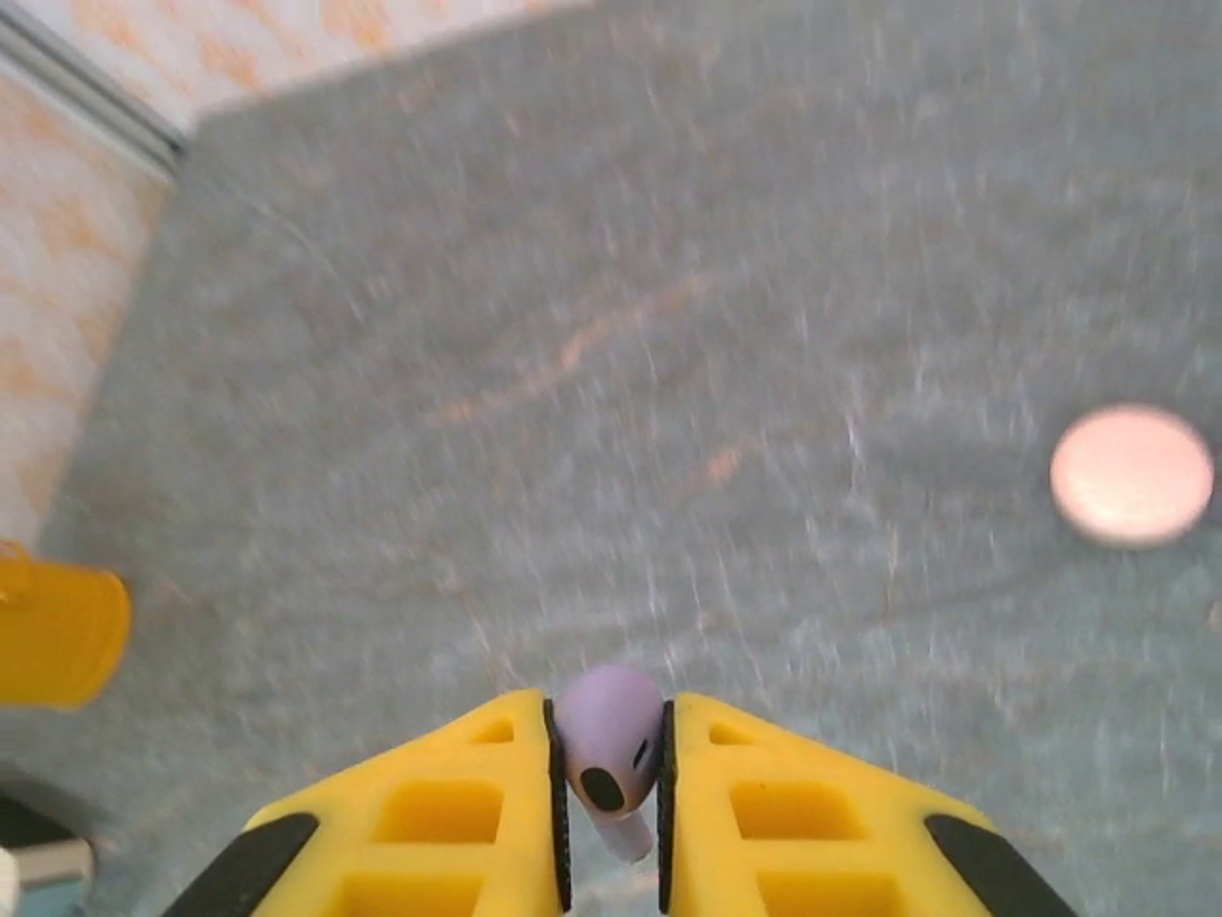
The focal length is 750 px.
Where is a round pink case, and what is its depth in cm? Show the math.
Location: (1131, 474)
Edge pixels: (1131, 405), (1131, 545)
Size in pixels = 545 - 405 = 140 px
Real size ≈ 5.1 cm
Depth = focal length · real size / size in pixels = 750 · 5.1 / 140 = 27.3 cm
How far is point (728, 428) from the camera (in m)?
0.358
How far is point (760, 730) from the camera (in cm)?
7.9
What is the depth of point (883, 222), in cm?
36.1
